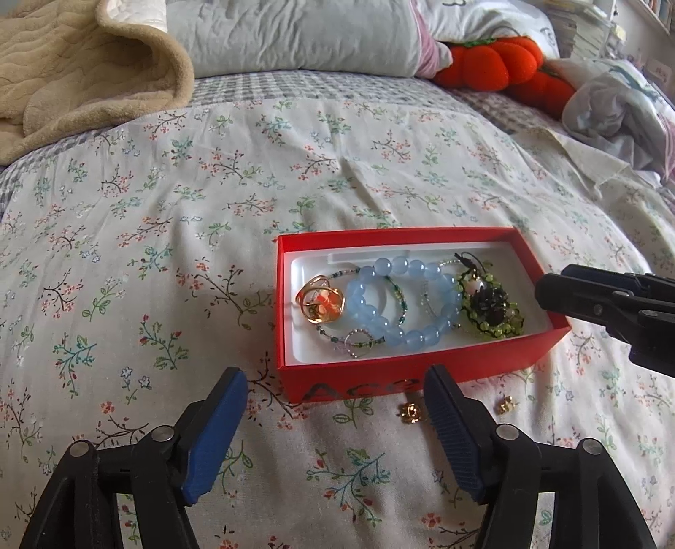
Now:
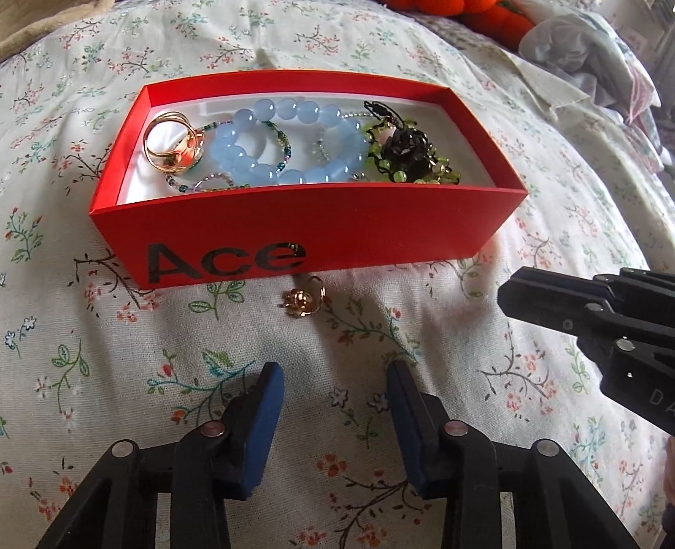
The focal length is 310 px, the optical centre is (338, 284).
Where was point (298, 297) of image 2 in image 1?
[410, 408]
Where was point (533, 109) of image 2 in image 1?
[580, 190]
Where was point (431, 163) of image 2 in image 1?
[505, 310]
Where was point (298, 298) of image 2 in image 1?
[410, 410]
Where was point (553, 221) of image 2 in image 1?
hidden
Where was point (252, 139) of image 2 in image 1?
[374, 291]
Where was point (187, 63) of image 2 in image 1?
[279, 172]
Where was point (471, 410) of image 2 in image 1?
hidden
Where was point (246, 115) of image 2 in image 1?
[370, 272]
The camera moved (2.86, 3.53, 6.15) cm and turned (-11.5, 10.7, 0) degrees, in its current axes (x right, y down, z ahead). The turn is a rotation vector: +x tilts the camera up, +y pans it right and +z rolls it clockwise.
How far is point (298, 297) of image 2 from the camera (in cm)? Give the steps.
In image 1: (410, 408)
Lens distortion: too large to triangulate
Estimated depth ~ 14.1 cm
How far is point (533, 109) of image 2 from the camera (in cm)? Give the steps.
In image 1: (580, 190)
Lens distortion: too large to triangulate
Estimated depth ~ 36.8 cm
